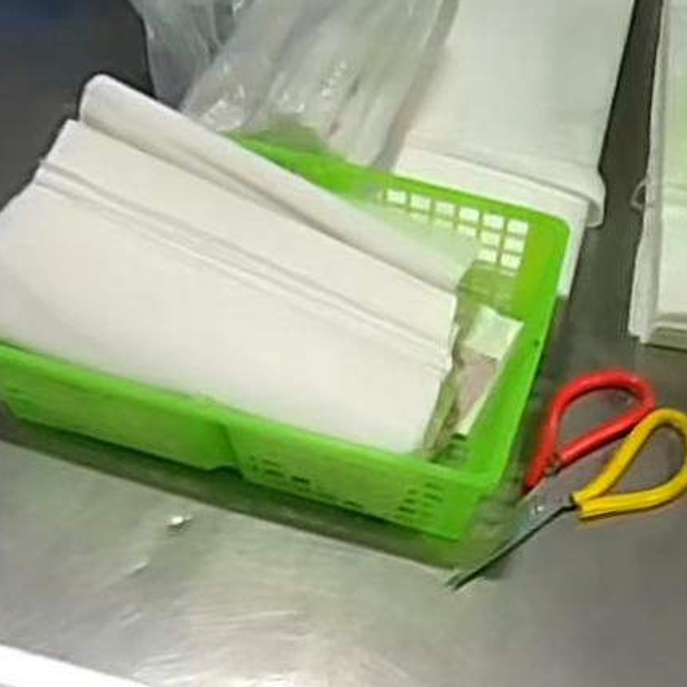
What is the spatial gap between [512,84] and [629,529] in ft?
1.287

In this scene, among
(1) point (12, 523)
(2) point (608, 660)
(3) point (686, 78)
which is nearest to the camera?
(2) point (608, 660)

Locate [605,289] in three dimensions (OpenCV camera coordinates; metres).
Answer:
(0.194, -0.040, 0.783)

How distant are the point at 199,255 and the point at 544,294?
21.8cm

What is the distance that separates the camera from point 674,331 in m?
0.749

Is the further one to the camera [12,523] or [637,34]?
[637,34]

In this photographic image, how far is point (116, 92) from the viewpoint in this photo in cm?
72.1

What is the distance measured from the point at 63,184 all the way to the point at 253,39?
0.733 ft

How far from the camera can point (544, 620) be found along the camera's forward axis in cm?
63.9

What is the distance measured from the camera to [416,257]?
27.84 inches

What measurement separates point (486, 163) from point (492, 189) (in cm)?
2.4

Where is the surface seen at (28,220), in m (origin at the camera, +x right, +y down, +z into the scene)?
(-0.182, -0.071, 0.641)

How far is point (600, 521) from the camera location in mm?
678

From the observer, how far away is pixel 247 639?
632 millimetres

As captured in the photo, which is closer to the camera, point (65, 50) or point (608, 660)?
point (608, 660)

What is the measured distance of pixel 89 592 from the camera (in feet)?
2.165

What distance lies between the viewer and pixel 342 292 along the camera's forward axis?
0.685 metres

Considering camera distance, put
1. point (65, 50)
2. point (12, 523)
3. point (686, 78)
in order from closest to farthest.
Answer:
point (12, 523) → point (686, 78) → point (65, 50)

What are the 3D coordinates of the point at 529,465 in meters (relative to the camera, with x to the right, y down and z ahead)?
(0.123, 0.080, 0.698)

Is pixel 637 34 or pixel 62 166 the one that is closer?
pixel 62 166

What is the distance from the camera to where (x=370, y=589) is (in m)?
0.652

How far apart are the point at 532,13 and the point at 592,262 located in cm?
27.0

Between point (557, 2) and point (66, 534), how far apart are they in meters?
0.616
